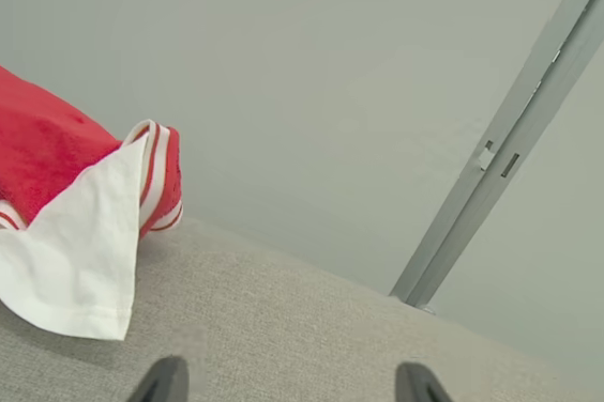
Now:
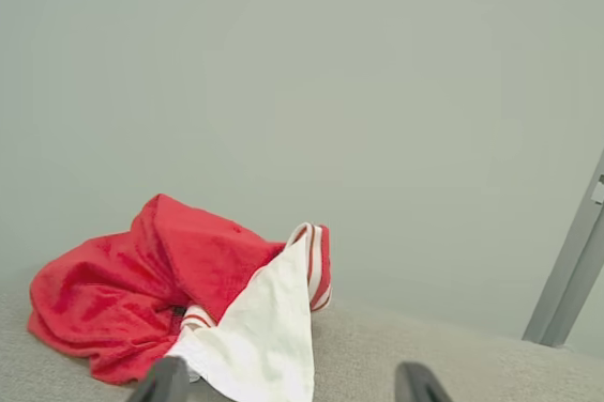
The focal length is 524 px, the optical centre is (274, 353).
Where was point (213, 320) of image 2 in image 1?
[23, 221]
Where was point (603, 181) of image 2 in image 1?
[489, 147]
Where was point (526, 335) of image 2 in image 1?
[394, 290]
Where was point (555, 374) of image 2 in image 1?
[405, 333]
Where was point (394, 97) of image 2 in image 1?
[297, 9]
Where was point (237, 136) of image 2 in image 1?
[113, 15]
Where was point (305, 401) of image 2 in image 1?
[117, 333]
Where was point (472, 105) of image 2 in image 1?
[377, 37]
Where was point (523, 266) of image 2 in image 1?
[401, 221]
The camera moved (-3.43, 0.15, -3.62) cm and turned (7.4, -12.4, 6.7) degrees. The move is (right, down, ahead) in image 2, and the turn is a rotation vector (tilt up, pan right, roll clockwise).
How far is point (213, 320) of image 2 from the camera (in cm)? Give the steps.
Match in image 1: (23, 221)
Lens distortion: small
Without the rotation = (23, 221) rotated by (-7.4, 12.4, -6.7) degrees = (146, 319)
Shift in x = 146 - 213 = -67 px
Pixels from centre = 146 - 274 = -128 px
Depth = (focal length · move right - pixels from centre · move ahead) / shift = (524 · (-3.43) - (-128) · (-3.62)) / (-67) = (-1797.32 - 463.36) / (-67) = -2260.68 / (-67) = 33.7 cm
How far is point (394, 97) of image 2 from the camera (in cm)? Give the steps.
Match in image 1: (297, 9)
Lens distortion: too large to triangulate
Depth by eye ≈ 60.7 cm
